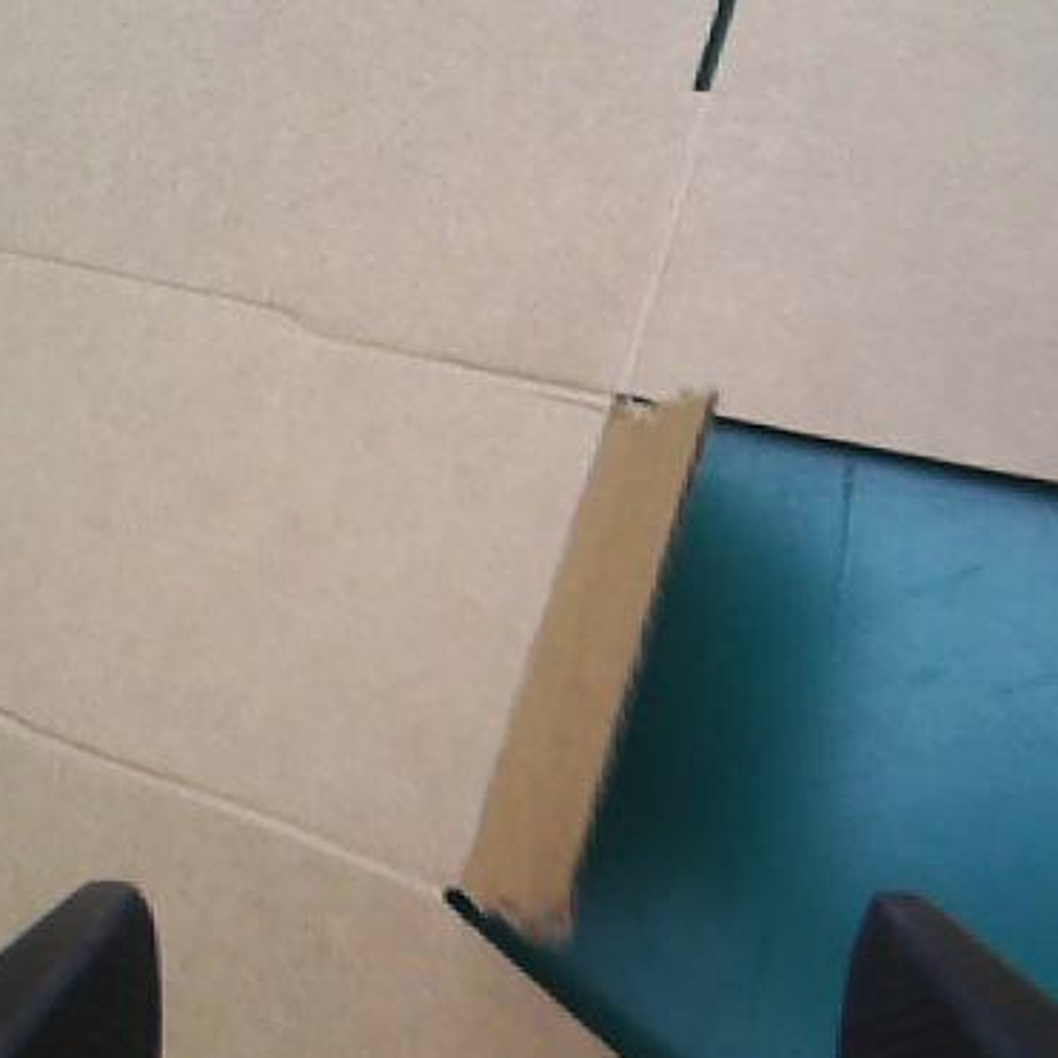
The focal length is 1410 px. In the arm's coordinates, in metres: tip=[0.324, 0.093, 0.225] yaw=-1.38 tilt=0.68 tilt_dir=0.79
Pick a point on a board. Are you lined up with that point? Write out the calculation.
Board: at (146, 511)
Where the gripper would land if it went straight down: (813, 941)
Gap right in the image: about -0.143 m
Gap up in the image: about 0.088 m
Image right, in the arm's axes = (cos(yaw), sin(yaw)) = (cos(-1.38), sin(-1.38)) = (0.190, -0.982)
Image up, in the arm's axes = (-sin(yaw), cos(yaw)) = (0.982, 0.190)
Move = gap right * image right + gap up * image up = -0.143 * (0.190, -0.982) + 0.088 * (0.982, 0.190) = (0.059, 0.157) m
Target = tip + move = (0.324, 0.093) + (0.059, 0.157) = (0.383, 0.250) m
Distance to move = sqrt(0.059^2 + 0.157^2) = 0.168 m
Lined up (within 0.02 m)? 0.168 >= 0.02, so no
